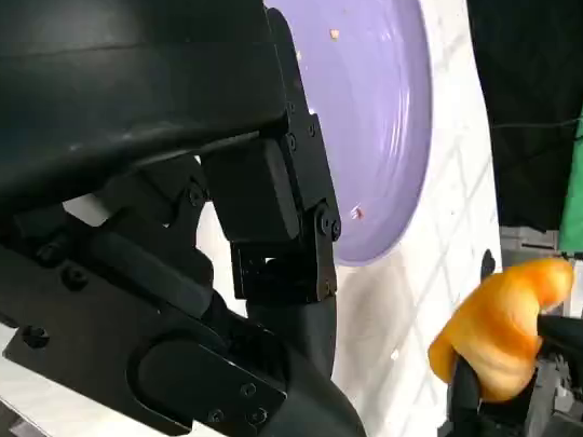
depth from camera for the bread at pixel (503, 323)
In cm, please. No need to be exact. 24 cm.
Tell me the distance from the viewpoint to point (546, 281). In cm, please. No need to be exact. 25 cm.
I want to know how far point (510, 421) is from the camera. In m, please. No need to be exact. 0.24 m.
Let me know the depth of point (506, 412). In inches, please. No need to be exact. 10 in.
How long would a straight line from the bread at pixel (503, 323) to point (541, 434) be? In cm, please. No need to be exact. 6 cm.
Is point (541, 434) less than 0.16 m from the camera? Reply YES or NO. NO.
